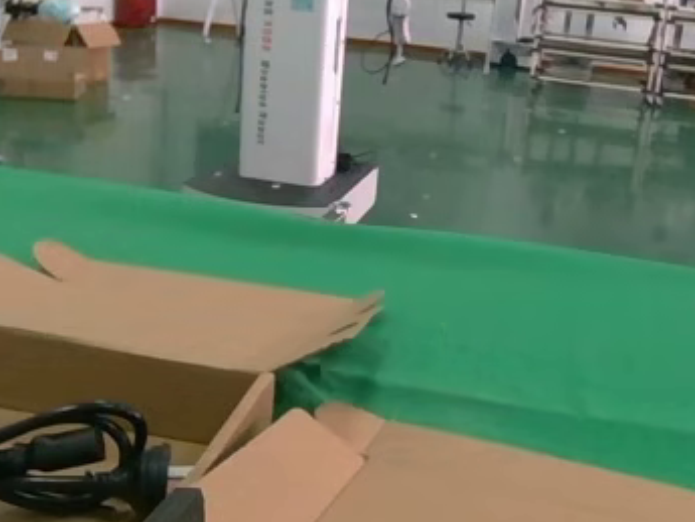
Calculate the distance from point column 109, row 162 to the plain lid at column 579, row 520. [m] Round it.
3.67

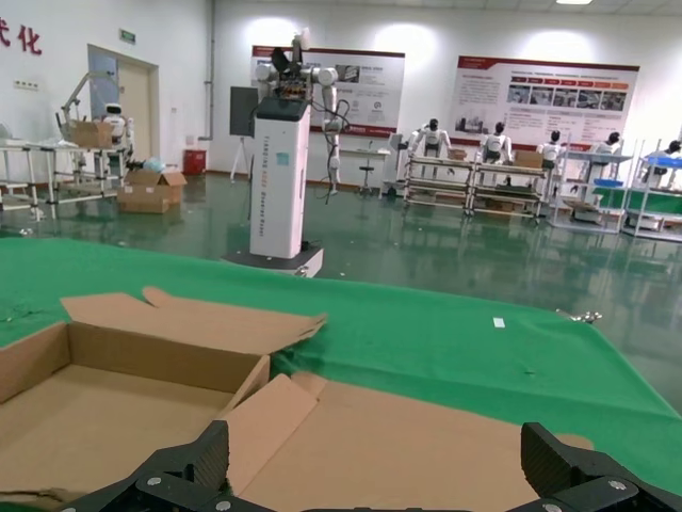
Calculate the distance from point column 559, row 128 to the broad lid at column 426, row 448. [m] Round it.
6.95

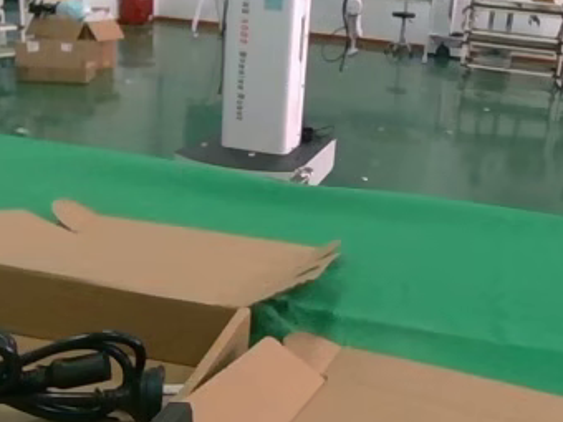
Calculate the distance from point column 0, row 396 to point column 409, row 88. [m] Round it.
5.08

